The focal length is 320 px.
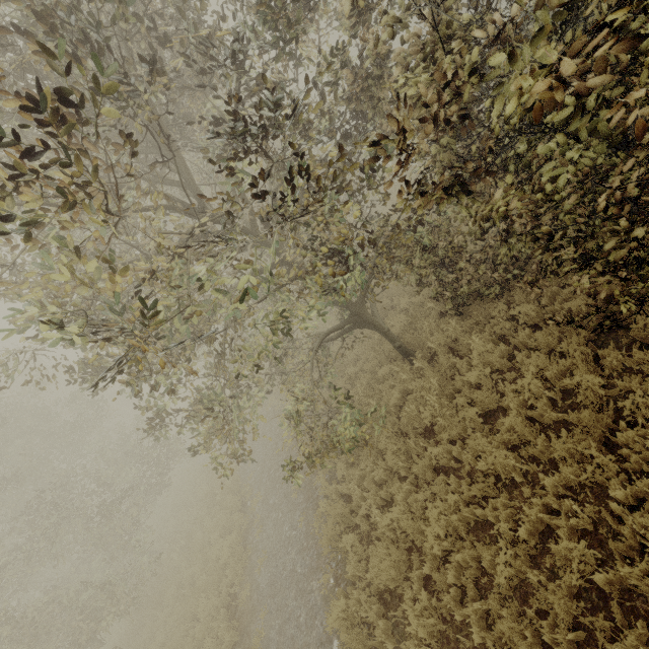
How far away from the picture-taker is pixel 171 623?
431 inches

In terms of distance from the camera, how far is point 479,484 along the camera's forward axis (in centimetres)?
531

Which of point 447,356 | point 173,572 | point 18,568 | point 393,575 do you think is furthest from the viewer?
point 173,572

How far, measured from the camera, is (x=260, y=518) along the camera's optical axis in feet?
36.5

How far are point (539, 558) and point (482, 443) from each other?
1738mm

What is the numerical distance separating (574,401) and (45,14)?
27.4 ft

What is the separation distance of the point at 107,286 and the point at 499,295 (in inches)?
324

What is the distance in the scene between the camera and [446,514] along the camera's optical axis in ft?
18.5

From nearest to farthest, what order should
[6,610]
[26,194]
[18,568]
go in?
[26,194] < [6,610] < [18,568]

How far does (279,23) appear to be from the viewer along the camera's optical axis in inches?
229

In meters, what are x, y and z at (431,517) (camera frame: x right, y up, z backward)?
(1.80, -3.25, -5.45)

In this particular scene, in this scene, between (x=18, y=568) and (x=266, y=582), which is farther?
(x=18, y=568)

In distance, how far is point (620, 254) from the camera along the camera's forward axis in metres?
2.89

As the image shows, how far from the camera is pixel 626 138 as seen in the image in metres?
2.90

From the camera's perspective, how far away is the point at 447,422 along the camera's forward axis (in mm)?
6520

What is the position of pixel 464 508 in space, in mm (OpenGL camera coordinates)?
(2391, -3133, -5523)

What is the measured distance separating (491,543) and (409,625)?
215cm

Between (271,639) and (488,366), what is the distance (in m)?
7.99

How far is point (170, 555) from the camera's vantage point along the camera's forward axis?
14219 millimetres

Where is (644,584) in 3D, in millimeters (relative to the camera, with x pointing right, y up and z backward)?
(3474, -2824, -3523)

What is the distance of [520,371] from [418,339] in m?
3.13

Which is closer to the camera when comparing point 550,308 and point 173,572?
point 550,308
